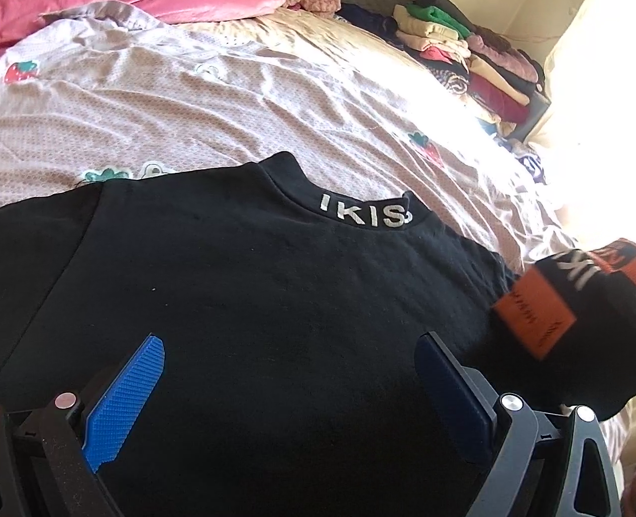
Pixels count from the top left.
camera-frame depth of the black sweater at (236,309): 6 inches.
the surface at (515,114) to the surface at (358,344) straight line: 78 inches.
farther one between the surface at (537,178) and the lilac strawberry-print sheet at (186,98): The surface at (537,178).
